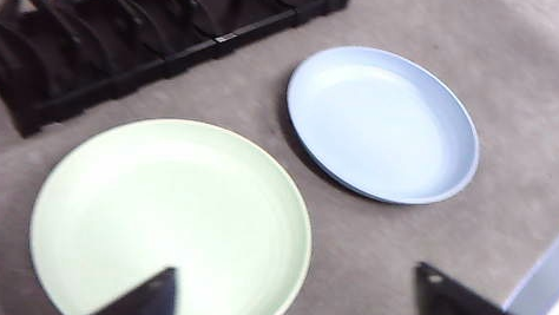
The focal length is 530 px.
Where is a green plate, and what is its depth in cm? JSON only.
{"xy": [170, 231], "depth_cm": 41.6}
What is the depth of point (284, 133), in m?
0.510
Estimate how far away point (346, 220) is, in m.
0.470
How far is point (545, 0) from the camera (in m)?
0.803
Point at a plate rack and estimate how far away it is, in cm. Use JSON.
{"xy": [152, 1], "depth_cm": 53.5}
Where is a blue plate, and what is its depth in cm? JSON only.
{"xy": [382, 123], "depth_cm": 55.1}
